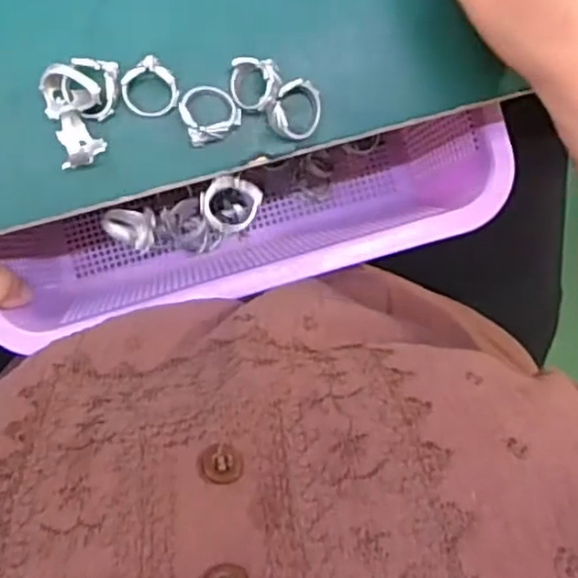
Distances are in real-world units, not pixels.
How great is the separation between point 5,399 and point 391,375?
0.137m

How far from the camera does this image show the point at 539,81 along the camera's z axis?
0.863 ft

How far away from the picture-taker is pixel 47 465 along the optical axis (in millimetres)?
211

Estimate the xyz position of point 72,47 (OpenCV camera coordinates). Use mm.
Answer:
(-94, -105, 279)

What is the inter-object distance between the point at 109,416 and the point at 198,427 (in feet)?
0.112

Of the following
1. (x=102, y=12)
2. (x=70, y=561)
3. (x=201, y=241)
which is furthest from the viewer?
(x=201, y=241)

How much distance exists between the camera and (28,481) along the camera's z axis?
206 mm

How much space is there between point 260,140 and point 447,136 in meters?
0.186

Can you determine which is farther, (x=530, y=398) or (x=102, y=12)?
(x=102, y=12)

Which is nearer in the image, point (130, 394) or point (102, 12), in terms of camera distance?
point (130, 394)

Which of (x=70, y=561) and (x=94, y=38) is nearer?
(x=70, y=561)

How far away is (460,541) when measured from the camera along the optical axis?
19.6 centimetres

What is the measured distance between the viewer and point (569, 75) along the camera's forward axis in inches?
9.99

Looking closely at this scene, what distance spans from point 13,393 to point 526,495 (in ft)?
0.560

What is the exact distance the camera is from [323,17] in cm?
29.5

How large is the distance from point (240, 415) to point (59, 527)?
2.58 inches

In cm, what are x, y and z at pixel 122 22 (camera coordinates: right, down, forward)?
(-7.3, -11.6, 28.2)

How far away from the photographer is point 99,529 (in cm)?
19.6

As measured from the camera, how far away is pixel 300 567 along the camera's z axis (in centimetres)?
19.2

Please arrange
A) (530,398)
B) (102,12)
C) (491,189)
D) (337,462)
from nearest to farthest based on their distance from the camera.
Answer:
(337,462), (530,398), (102,12), (491,189)

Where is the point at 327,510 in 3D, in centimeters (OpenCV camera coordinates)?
(1.1, 6.4, 20.2)

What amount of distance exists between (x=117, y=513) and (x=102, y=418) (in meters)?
0.040

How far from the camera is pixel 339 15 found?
0.970ft
